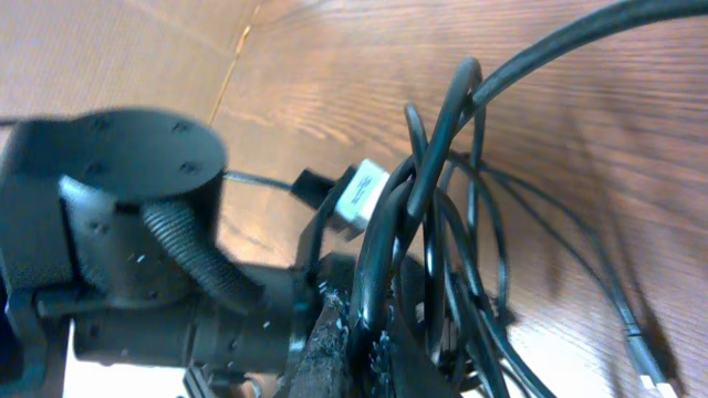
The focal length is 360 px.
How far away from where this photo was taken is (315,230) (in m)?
0.20

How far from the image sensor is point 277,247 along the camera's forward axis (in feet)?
1.73

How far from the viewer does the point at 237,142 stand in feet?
2.35

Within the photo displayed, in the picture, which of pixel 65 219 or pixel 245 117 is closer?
pixel 65 219

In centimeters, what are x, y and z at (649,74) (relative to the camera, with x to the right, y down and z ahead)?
(21.7, -8.9, 25.7)

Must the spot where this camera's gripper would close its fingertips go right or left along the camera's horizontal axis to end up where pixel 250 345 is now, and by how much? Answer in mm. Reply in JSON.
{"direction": "left", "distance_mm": 45}

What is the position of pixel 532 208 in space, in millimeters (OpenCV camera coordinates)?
(148, 9, 290)

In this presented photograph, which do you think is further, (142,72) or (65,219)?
(142,72)

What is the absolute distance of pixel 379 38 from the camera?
487 millimetres

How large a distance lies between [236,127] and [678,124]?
68.4cm

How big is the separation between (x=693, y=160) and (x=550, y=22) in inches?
6.62

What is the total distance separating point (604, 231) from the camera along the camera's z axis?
0.25m

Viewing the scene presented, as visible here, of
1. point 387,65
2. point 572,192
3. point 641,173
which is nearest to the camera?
point 641,173

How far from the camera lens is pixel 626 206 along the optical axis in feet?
0.81

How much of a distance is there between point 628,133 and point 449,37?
0.21 metres

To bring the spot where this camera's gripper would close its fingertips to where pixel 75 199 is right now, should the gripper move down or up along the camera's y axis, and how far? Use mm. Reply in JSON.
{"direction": "up", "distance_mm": 34}

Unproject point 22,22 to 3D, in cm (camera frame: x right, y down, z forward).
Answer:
(-55.2, -29.4, 60.0)

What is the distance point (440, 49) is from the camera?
1.326ft

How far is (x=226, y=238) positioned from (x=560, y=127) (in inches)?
21.47

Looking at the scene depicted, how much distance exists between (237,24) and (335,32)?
0.38m

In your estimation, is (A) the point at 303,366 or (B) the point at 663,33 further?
(B) the point at 663,33

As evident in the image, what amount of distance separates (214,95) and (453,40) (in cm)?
62.0

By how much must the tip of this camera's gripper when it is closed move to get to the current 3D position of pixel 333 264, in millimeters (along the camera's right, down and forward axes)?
(-9, -1, 88)

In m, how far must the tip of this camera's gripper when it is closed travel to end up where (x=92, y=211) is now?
0.09

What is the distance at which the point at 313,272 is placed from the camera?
0.19 meters

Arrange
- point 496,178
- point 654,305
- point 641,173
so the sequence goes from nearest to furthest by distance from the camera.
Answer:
point 654,305 < point 641,173 < point 496,178

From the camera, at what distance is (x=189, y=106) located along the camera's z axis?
80.7 cm
